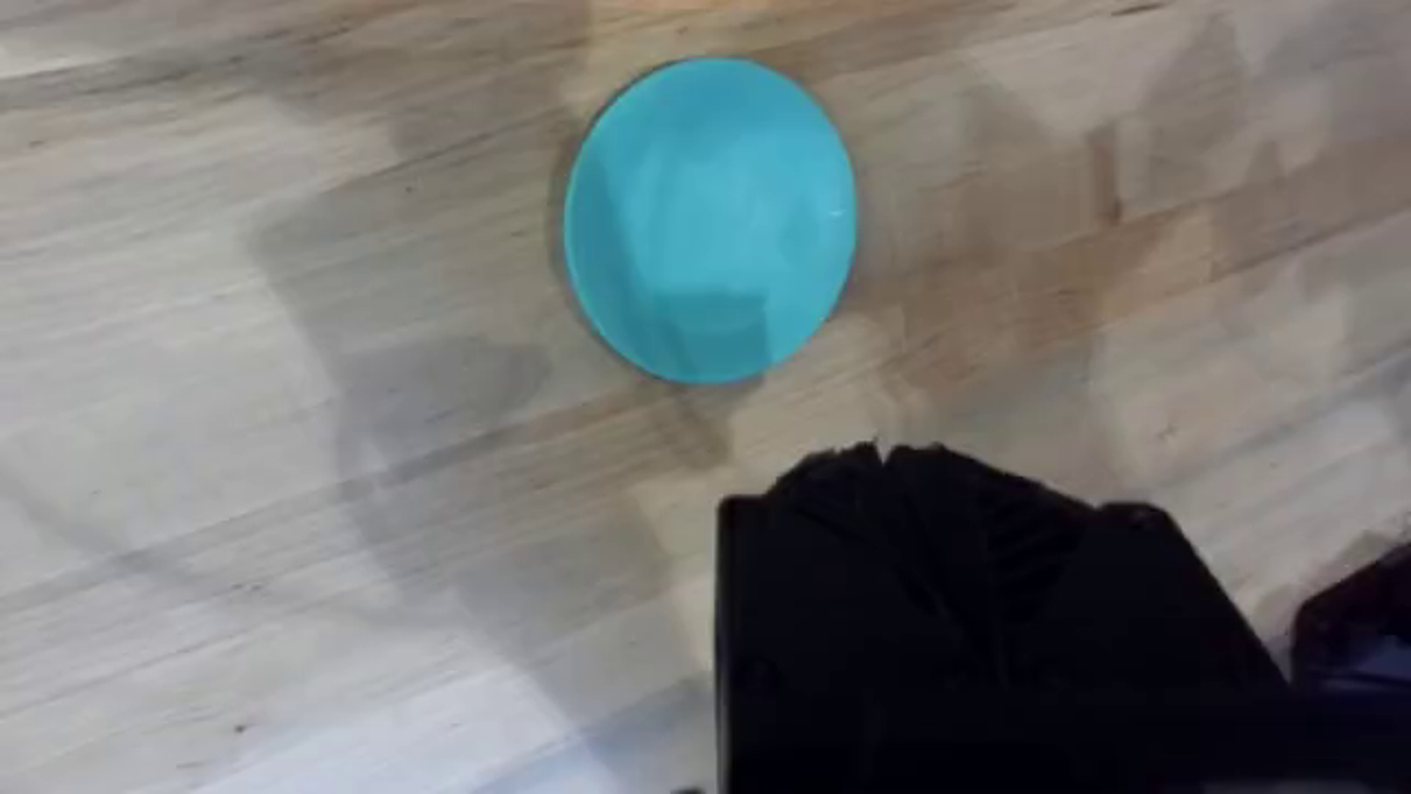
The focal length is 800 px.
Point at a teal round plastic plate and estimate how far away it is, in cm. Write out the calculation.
Position in the image: (713, 195)
Edges: (711, 60), (711, 382)
Size in pixels = 382 - 60 = 322 px
Physical size ≈ 11.4 cm
Depth = focal length · physical size / size in pixels = 800 · 11.4 / 322 = 28.3 cm
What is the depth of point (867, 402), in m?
0.35
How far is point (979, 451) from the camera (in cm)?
37.9
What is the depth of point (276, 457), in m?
0.26
